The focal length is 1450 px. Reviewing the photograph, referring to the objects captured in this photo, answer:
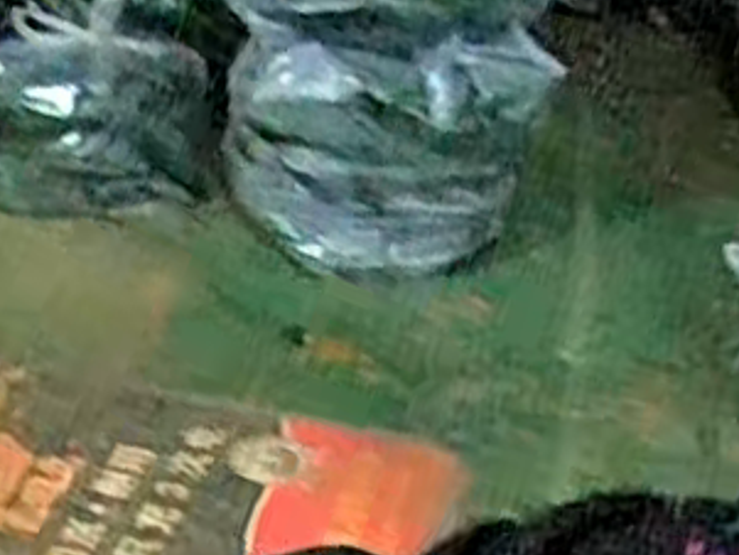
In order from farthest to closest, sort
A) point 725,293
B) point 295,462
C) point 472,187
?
1. point 472,187
2. point 725,293
3. point 295,462

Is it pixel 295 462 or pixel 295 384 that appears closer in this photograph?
pixel 295 462

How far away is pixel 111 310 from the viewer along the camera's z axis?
168.9 centimetres

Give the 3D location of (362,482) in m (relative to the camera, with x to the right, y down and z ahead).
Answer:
(-0.005, 0.131, 0.935)

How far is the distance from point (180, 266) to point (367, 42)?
341 mm

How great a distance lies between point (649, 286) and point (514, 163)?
0.252 meters

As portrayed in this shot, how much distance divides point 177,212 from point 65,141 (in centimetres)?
15.6

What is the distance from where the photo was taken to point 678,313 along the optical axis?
5.171 feet

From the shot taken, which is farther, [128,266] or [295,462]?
[128,266]

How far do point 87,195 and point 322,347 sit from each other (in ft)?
1.131

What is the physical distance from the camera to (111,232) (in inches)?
67.19

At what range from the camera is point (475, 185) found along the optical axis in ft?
5.771

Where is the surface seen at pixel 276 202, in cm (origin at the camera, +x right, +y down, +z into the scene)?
(-10.9, -8.8, 169.7)

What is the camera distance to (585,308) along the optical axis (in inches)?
64.48

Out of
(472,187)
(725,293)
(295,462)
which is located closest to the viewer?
(295,462)

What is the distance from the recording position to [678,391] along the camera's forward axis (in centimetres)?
158.9

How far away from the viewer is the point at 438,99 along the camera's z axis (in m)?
1.660

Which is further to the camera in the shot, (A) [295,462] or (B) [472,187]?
(B) [472,187]

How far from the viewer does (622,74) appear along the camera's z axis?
7.009 feet

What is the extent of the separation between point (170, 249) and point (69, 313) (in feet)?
0.458

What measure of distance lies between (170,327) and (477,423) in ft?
1.220

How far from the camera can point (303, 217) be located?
5.581 feet

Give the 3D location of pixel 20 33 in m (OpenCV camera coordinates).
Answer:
(-0.428, -0.300, 1.759)
